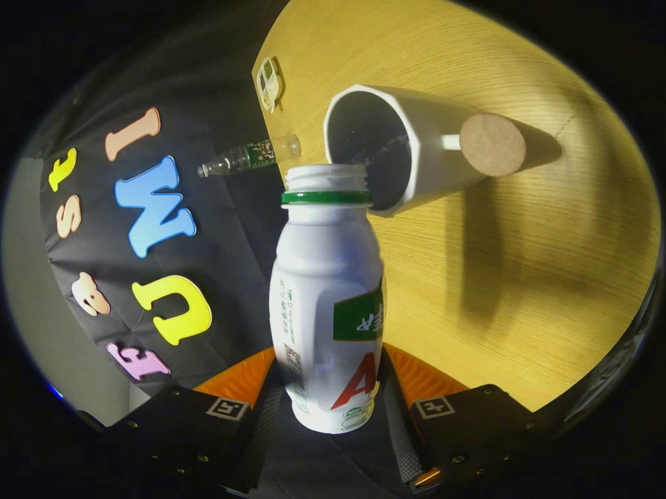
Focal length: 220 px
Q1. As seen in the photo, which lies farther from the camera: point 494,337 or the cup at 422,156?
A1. Point 494,337

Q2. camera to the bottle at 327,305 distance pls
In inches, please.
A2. 3.3 inches

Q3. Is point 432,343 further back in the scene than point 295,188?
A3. Yes

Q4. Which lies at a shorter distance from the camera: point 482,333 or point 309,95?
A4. Point 482,333

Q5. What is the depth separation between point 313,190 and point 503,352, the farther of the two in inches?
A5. 3.1 inches

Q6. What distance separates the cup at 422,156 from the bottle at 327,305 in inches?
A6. 3.1 inches

